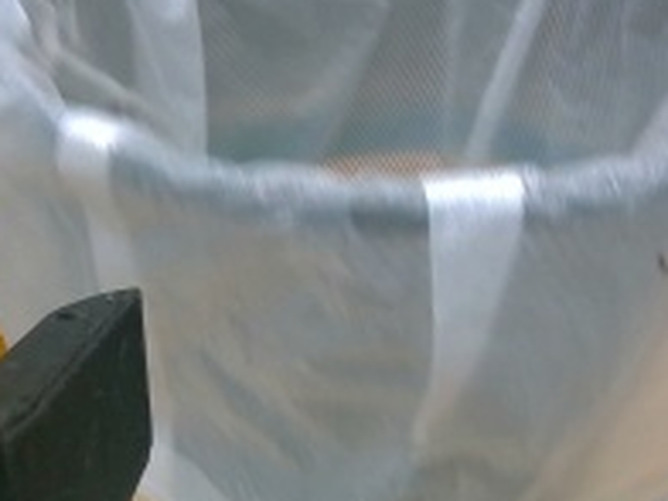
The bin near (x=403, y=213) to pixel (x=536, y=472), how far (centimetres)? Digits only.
7.5

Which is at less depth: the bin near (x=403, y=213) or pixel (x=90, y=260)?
bin near (x=403, y=213)

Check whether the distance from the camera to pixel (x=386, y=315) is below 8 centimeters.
No

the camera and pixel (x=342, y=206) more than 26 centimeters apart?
No

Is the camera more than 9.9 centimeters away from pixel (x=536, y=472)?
Yes

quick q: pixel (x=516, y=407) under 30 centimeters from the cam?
Yes

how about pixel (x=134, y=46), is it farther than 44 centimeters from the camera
No

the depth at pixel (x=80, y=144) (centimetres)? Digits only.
14.9

